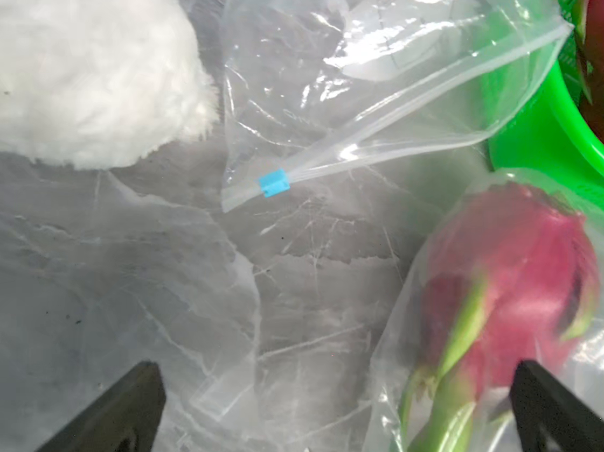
(1) Is the white plush toy at (11,16) on the left or right of the gripper as seen in the photo?
Solution: left
(2) Checking alignment with the empty bag at (374,44): does the arm go left or right?
Solution: right
(3) Compute the depth of the white plush toy at (11,16) in camera coordinates. Measure in cm.
Solution: 11.5
(4) in gripper-cam coordinates, is the empty bag at (374,44) an up move or a down move?
Solution: up
(5) What is the distance between the camera and the empty bag at (374,44)? Measure in cm.
Solution: 19.9
(6) quick one: wrist camera frame, up or down for the fingers to point at the white plush toy at (11,16)
Solution: up
